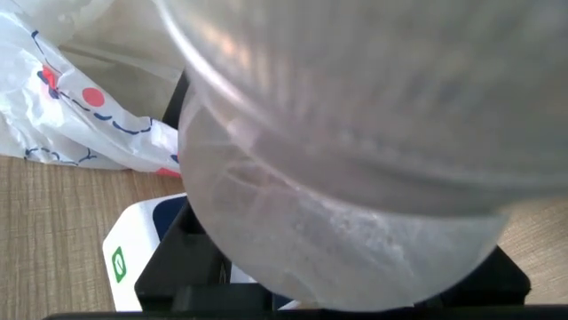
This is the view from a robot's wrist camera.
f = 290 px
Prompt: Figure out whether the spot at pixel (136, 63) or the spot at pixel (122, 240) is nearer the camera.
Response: the spot at pixel (122, 240)

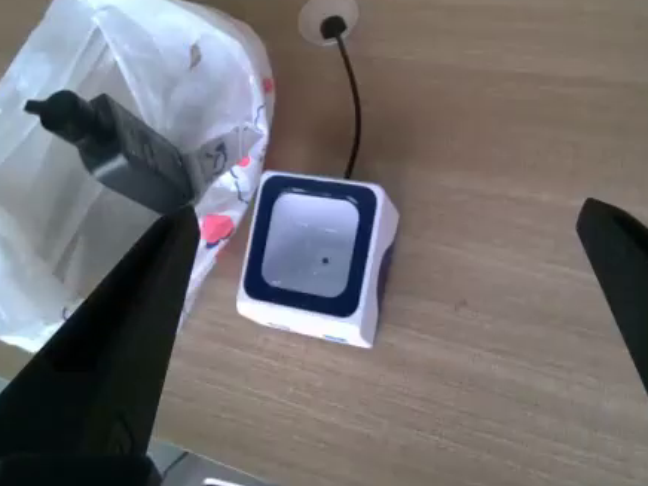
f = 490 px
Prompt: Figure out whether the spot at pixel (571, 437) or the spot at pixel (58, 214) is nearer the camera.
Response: the spot at pixel (571, 437)

